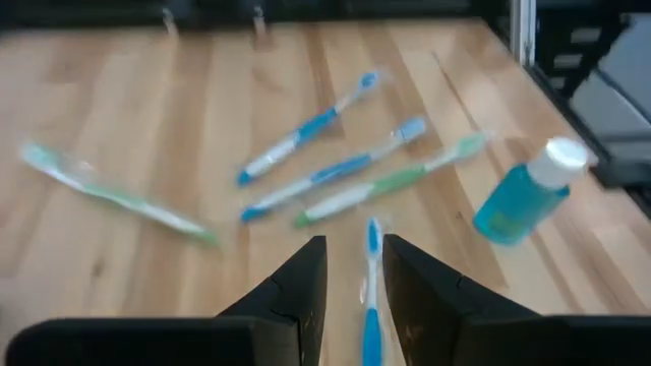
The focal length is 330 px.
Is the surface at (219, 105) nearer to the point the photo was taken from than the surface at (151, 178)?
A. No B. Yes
A
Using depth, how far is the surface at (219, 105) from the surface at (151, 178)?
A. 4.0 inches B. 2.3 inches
A
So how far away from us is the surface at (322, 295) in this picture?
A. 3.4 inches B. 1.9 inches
A
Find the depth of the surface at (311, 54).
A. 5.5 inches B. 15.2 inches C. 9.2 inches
B
